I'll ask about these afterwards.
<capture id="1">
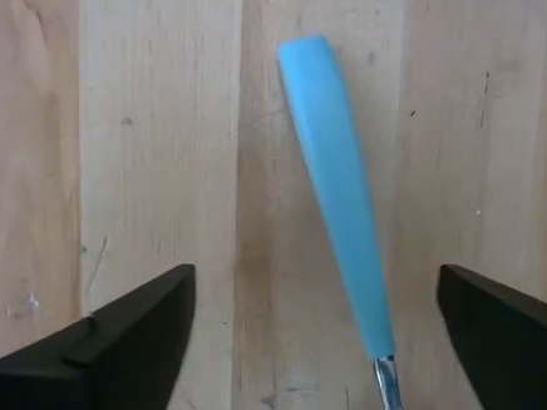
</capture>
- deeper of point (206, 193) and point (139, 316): point (206, 193)
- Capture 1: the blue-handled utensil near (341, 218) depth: 10.4 cm
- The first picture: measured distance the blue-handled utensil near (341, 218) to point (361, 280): 1.7 cm
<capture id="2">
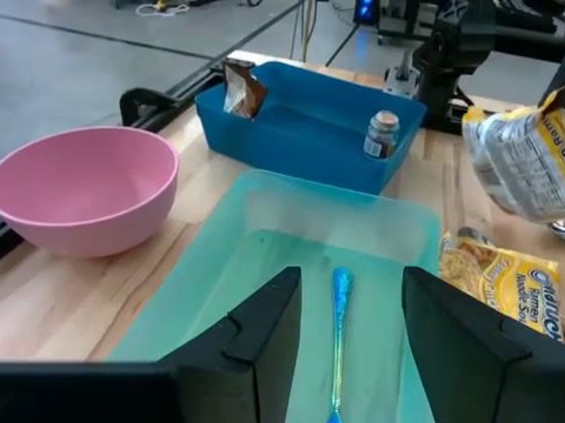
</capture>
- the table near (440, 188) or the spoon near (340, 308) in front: the spoon
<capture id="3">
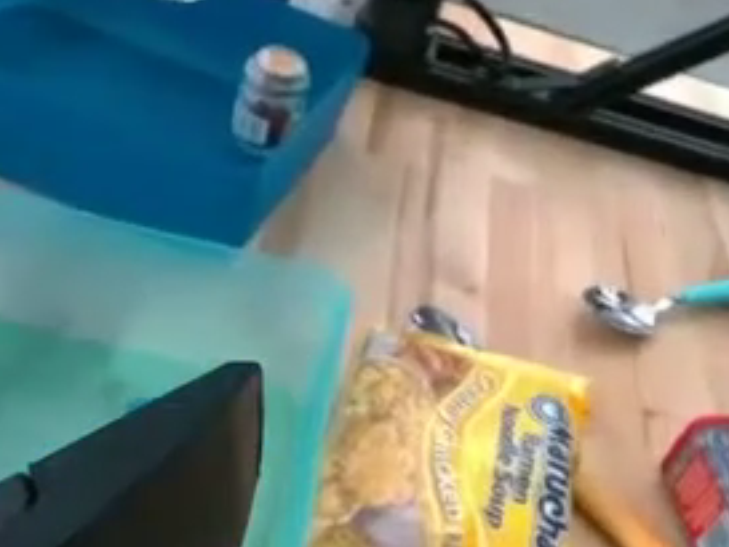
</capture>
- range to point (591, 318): 50.3 cm
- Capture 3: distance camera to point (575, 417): 40.1 cm
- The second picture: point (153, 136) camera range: 39.6 cm
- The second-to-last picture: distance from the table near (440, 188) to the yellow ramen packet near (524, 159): 15.7 cm
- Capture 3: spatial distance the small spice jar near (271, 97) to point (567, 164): 23.5 cm
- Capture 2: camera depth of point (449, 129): 58.3 cm
